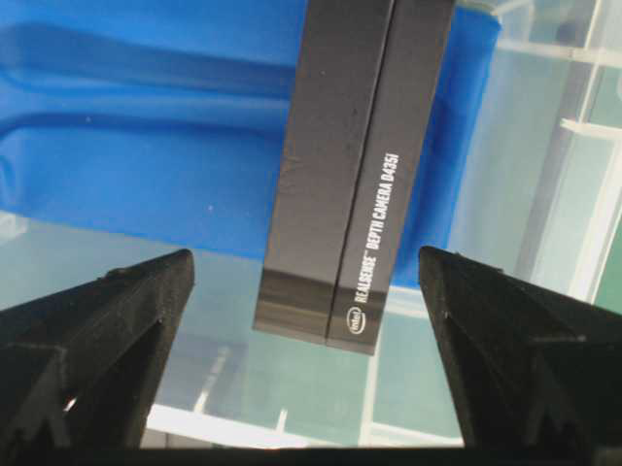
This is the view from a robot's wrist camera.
Prompt: what depth is the spot at (88, 326) at
Response: ~10.4 cm

Prompt: Given the spot at (214, 343) and the spot at (411, 146), return the one farther from the camera.
Response: The spot at (214, 343)

Prompt: What's the depth to the spot at (404, 105)?
Response: ~23.2 cm

Prompt: How far does the camera sit from the spot at (271, 406)?
Response: ~40.4 cm

Prompt: As seen in the photo, which lies farther from the camera: the spot at (59, 211) or the spot at (272, 267)?
Response: The spot at (59, 211)

Prompt: How far apart, point to point, are the spot at (272, 267) and the spot at (271, 406)?
Response: ~17.8 cm

